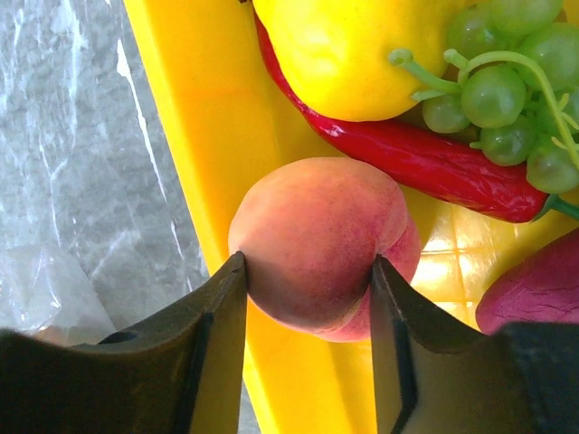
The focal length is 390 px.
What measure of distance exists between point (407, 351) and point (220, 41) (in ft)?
0.510

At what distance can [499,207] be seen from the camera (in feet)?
0.461

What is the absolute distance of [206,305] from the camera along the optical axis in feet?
0.316

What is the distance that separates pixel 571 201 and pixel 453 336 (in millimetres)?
113

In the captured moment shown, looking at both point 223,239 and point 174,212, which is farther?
point 174,212

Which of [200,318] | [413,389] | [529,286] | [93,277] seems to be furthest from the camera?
[93,277]

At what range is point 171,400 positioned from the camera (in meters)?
0.065

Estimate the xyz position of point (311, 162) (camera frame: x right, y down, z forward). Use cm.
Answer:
(0.9, -2.1, 14.7)

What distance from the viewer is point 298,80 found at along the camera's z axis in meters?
0.133

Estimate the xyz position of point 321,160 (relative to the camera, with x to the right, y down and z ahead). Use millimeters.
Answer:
(12, -21, 148)

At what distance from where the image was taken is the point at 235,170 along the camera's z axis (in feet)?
0.581

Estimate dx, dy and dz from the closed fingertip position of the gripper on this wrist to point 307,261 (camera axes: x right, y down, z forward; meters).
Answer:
(-0.004, -0.004, -0.022)

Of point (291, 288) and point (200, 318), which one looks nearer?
point (200, 318)

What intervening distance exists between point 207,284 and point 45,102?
25.1 cm

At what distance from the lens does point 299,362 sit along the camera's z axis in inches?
8.00

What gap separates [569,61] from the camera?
0.101m

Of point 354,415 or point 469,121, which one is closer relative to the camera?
point 469,121

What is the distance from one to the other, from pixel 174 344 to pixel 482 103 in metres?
0.106

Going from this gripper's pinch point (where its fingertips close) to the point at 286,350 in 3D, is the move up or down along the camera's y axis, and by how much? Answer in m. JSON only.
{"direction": "down", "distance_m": 0.048}

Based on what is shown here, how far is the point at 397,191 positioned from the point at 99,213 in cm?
23.7

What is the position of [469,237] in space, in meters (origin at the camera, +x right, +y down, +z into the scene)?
(0.085, 0.010, 0.177)

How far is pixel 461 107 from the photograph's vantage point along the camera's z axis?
0.398ft

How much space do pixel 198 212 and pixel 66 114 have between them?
179 mm

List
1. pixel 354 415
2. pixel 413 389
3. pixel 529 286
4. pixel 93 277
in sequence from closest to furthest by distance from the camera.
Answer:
pixel 413 389
pixel 529 286
pixel 354 415
pixel 93 277

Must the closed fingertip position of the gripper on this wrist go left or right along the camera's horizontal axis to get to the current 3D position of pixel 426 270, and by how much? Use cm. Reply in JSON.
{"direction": "right", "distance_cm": 5.9}

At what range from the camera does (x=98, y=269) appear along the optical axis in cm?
32.4

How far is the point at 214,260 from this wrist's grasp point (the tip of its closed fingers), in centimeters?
4.6
